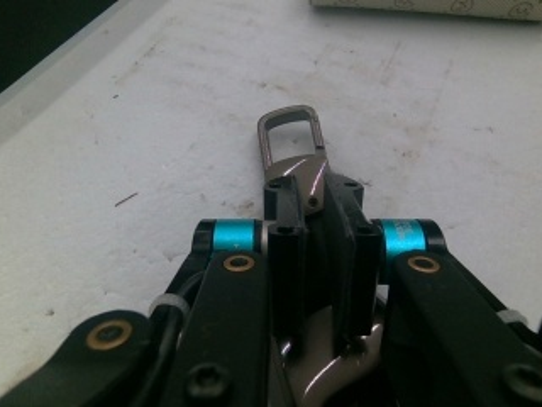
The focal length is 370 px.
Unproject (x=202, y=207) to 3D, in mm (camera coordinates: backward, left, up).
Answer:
(-122, 23, -1)

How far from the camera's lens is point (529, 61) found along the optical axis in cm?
15.3

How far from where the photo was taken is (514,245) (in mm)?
110

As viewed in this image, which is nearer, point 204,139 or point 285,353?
point 285,353

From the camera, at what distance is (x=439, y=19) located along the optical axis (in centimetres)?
16.9

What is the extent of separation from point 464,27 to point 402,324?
155 mm

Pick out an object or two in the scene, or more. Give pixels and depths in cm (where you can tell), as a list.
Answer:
- metal key clip (293, 148)
- white mat (468, 153): 12.9 cm

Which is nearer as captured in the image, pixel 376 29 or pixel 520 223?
pixel 520 223

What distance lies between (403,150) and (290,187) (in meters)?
0.057

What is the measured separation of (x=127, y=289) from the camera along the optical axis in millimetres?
108

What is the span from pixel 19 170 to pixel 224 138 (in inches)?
2.96

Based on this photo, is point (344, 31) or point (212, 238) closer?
point (212, 238)

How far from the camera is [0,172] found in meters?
0.133

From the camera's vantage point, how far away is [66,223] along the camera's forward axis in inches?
4.77

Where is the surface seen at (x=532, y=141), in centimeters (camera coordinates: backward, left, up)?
(-13.1, -9.6, 2.3)

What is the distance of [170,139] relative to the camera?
0.139 m

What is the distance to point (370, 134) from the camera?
0.136 m

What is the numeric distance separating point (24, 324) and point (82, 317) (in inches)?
0.63
